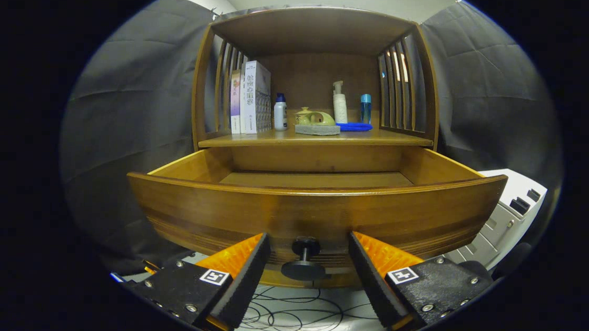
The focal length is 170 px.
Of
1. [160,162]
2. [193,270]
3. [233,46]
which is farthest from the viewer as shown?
[160,162]

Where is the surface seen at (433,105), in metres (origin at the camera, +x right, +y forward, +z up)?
(0.300, 0.261, 0.151)

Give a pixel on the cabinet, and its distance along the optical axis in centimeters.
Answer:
(313, 72), 57.6 centimeters

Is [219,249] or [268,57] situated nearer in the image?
[219,249]

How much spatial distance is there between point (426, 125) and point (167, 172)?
54.2 cm

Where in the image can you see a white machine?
[508,214]

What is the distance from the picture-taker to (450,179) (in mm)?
206

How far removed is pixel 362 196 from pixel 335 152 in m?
0.318

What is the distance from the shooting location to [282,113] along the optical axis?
51.3cm

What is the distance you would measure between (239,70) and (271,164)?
361 millimetres

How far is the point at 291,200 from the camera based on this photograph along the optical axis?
0.141 meters

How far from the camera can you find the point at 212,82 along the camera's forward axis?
2.761 feet

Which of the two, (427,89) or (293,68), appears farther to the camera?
(293,68)

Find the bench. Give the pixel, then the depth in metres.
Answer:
[261,139], 0.347 metres

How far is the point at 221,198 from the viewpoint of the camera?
0.151 metres

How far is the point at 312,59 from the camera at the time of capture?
0.558 m

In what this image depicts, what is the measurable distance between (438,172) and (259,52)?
0.724 meters

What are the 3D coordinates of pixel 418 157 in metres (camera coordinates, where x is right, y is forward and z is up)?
(0.285, 0.326, 0.020)

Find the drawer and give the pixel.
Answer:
(313,212)

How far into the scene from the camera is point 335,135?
37.8 centimetres

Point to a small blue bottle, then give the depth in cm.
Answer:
(366, 108), 51.2 cm

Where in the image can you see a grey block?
(316, 123)

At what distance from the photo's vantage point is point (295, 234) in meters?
0.152
